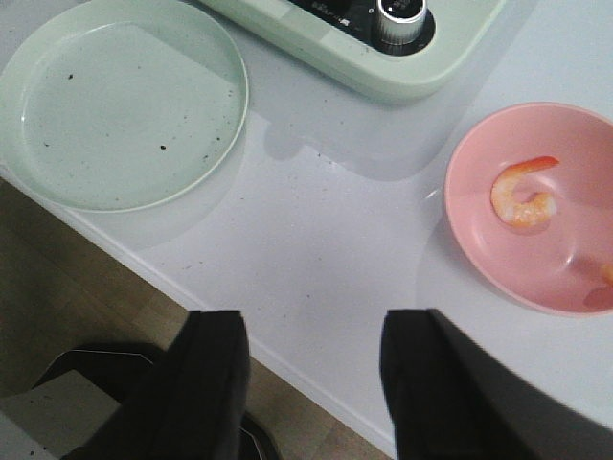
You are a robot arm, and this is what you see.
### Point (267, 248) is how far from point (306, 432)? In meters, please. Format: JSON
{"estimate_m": 0.800}

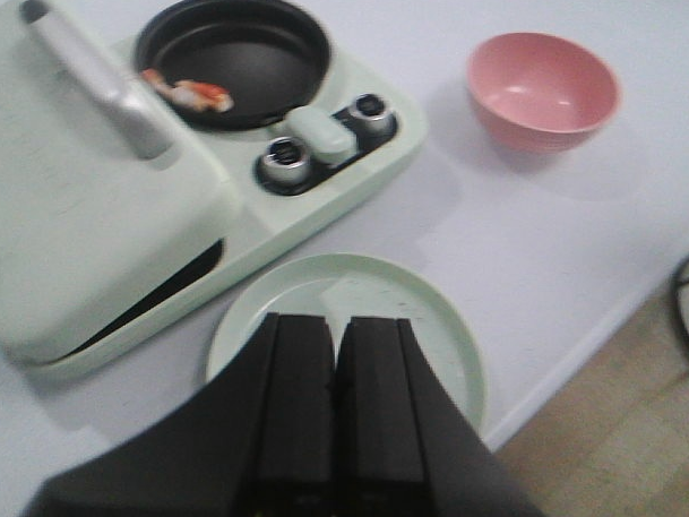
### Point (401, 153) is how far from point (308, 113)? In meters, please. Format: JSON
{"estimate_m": 0.081}

